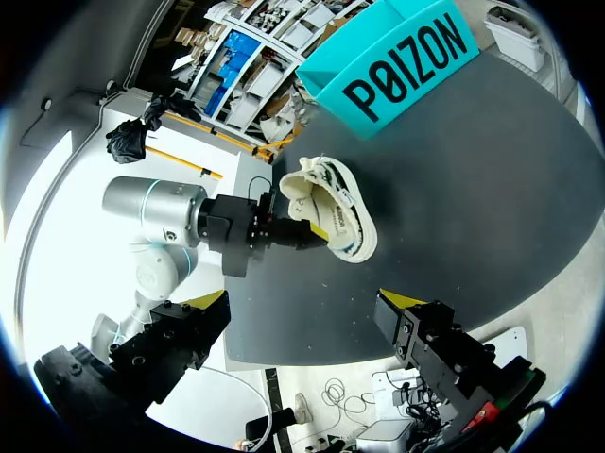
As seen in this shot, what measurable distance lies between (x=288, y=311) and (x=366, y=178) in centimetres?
34.0

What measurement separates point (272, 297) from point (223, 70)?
231.7 centimetres

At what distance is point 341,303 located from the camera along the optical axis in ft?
1.092

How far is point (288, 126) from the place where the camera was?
2322 millimetres

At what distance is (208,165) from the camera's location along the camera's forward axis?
1.974 metres

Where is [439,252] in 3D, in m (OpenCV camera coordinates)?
(0.187, 0.039, 0.229)

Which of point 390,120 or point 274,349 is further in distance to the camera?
point 274,349

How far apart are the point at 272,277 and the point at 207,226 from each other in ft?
1.053

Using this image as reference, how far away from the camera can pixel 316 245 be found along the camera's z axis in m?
0.307

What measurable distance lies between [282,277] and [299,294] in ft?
0.269

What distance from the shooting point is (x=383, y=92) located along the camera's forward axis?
292 millimetres

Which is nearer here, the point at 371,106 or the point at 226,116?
the point at 371,106

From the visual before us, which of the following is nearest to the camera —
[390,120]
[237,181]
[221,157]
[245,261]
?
[245,261]

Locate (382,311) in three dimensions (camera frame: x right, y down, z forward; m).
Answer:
(0.046, 0.052, 0.103)

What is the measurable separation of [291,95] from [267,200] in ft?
7.433

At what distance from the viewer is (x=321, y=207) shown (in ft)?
1.179

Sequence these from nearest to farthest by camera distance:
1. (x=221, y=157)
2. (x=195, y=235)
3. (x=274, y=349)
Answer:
(x=195, y=235)
(x=274, y=349)
(x=221, y=157)

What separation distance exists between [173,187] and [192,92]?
234.0 centimetres

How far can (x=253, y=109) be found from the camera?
2024mm

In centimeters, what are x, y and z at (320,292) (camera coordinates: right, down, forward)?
(3.3, 13.4, 37.9)

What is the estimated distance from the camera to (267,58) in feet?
5.317

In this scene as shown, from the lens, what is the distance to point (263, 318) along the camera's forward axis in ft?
1.657

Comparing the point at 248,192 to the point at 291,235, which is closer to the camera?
the point at 291,235
